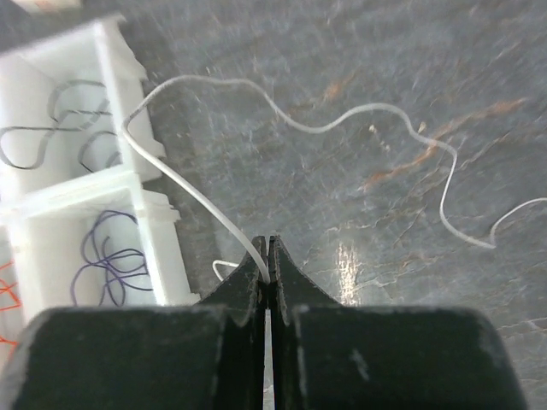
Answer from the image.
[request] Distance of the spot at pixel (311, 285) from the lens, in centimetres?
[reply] It's about 9.3 cm away.
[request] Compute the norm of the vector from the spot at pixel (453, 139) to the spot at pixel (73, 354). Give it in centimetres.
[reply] It comes to 36.1 cm.
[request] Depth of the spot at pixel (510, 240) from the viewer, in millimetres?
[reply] Close to 313 mm.
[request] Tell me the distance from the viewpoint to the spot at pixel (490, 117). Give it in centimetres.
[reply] The depth is 32.1 cm.
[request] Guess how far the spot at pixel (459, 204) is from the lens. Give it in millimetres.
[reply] The spot at pixel (459, 204) sits about 321 mm away.
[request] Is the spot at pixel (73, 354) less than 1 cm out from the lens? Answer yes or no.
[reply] no
